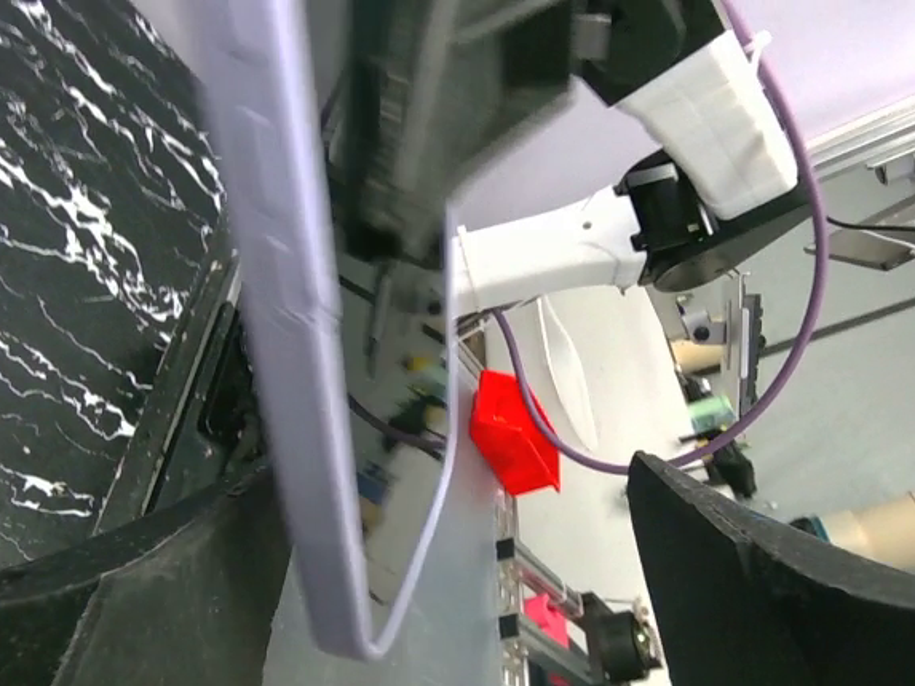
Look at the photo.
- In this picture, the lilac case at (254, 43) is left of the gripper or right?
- Left.
